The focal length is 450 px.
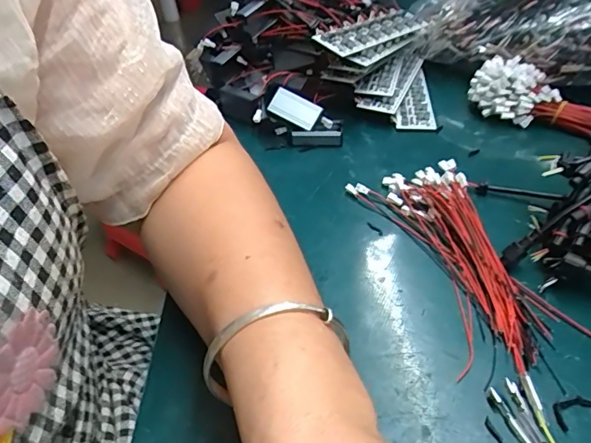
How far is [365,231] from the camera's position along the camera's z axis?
0.35 m

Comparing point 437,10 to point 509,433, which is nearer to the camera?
point 509,433

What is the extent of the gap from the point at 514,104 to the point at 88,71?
1.283ft

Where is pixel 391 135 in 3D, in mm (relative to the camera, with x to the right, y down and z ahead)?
(99, -89, 463)

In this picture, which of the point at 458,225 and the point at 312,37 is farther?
the point at 312,37

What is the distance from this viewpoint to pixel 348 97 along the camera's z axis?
485mm

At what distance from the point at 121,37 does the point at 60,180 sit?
7.6cm

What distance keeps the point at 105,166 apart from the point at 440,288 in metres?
0.21

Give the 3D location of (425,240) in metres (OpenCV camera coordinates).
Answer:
(0.096, 0.014, 0.331)

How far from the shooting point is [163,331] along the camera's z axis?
0.28 m

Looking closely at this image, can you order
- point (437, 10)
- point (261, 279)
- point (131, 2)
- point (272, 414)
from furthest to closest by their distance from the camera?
1. point (437, 10)
2. point (131, 2)
3. point (261, 279)
4. point (272, 414)

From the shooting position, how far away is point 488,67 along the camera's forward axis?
463 millimetres

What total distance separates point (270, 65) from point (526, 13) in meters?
0.29

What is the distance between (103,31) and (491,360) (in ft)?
0.85

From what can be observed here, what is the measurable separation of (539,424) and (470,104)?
35.9 cm

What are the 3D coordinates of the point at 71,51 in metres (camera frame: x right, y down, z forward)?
(-0.096, -0.073, 0.198)

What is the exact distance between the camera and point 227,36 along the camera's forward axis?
51.5 cm

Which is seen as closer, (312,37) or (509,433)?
(509,433)

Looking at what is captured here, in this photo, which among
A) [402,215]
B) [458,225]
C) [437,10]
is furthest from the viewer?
[437,10]

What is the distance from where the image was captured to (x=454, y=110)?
1.674 ft

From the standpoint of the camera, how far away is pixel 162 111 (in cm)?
24.1

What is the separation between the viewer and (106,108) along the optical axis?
21.6 centimetres

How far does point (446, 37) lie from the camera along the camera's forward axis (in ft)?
1.75
